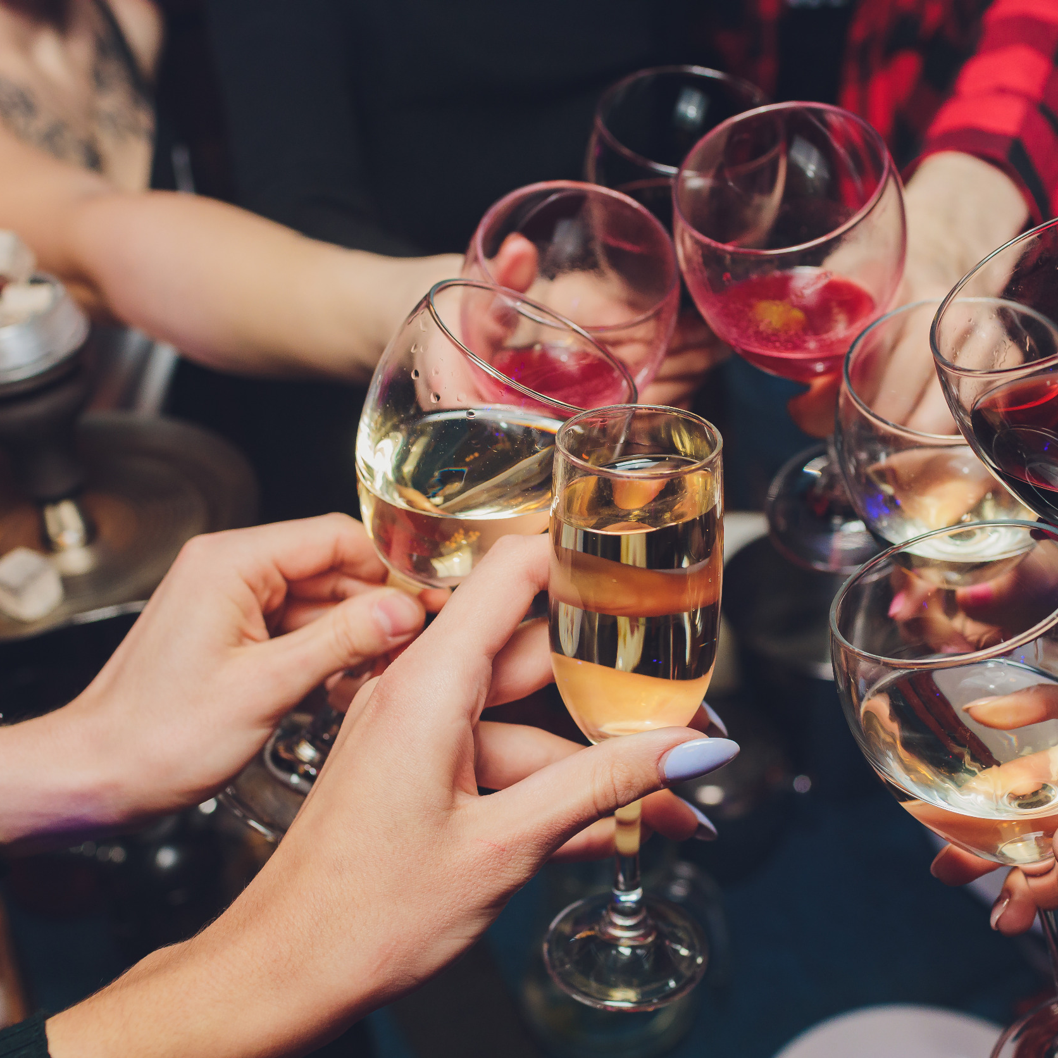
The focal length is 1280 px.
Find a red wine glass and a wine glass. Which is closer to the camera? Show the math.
Red wine glass: at (795, 278), depth ≈ 47.1 cm
Wine glass: at (634, 662), depth ≈ 34.7 cm
Comparison: 34.7 < 47.1
Closer to the camera: wine glass
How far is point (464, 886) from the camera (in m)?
0.335
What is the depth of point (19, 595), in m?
0.557
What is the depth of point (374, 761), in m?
0.333
